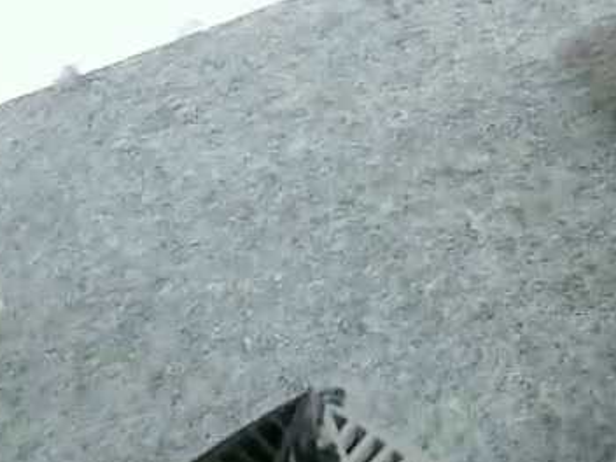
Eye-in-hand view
1. i need the depth for the point at column 32, row 191
approx. 13 inches
2. i need the depth for the point at column 525, row 34
approx. 13 inches
3. i need the depth for the point at column 317, row 149
approx. 12 inches
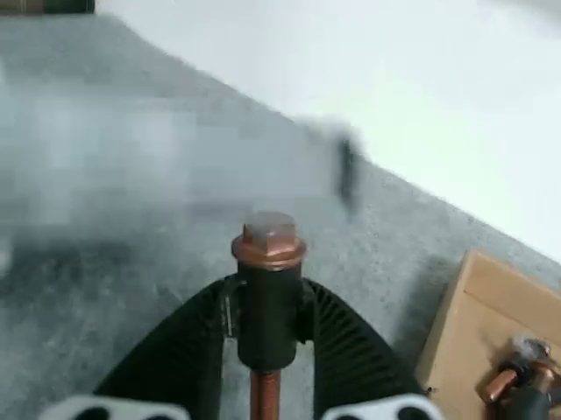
4. i need the depth for the point at column 36, row 271
approx. 10 inches
5. i need the depth for the point at column 292, row 150
approx. 18 inches
6. i need the depth for the point at column 357, row 54
approx. 18 inches
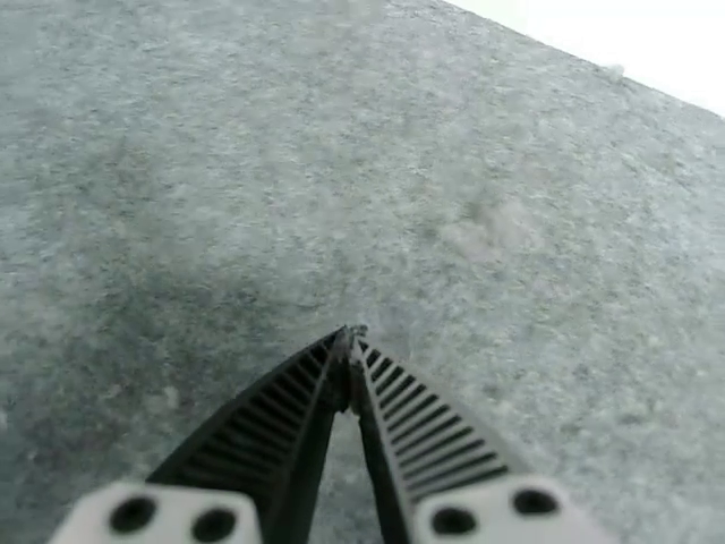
7. i need the depth for the point at column 387, row 159
approx. 10 inches
8. i need the depth for the point at column 410, row 20
approx. 12 inches
9. i need the depth for the point at column 493, row 150
approx. 11 inches
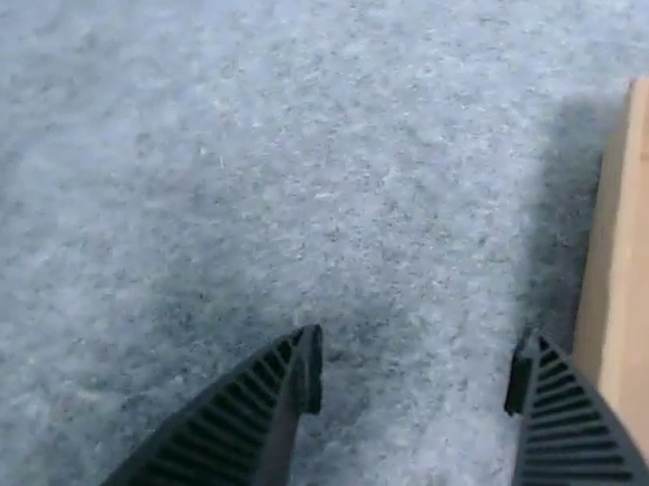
10. i need the depth for the point at column 575, row 440
approx. 3 inches
11. i need the depth for the point at column 626, row 187
approx. 7 inches
12. i need the depth for the point at column 214, row 78
approx. 11 inches
